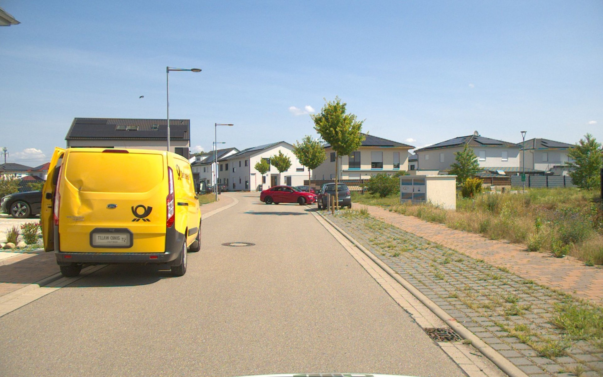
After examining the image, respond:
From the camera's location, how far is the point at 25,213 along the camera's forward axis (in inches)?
740

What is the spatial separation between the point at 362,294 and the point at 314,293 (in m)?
0.69

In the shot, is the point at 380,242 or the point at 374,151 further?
the point at 374,151

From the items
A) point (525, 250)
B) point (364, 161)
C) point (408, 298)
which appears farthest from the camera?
point (364, 161)

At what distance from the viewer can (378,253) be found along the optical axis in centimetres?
1103

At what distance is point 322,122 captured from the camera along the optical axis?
24.8m

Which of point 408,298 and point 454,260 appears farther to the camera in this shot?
point 454,260

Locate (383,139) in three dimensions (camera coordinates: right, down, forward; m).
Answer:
(10.57, -5.94, 69.15)

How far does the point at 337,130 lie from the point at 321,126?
0.80 m

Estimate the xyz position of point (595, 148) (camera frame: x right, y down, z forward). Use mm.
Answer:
(22558, -2759, 39495)

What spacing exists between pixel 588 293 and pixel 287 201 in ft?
106

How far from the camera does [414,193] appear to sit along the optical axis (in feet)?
98.0

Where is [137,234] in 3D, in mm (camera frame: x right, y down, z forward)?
(-2520, 694, 7560)

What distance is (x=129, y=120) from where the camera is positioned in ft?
210

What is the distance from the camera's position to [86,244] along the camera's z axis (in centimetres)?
747

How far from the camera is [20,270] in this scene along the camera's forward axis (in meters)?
8.64

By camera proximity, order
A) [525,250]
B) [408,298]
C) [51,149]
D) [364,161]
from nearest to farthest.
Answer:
[408,298], [51,149], [525,250], [364,161]

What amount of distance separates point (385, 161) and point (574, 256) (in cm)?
5776

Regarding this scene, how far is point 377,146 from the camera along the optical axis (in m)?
66.1

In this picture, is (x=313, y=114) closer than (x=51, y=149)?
No

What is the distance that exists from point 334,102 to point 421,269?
16.9m

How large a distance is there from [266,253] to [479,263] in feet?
14.4

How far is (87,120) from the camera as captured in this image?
62557mm
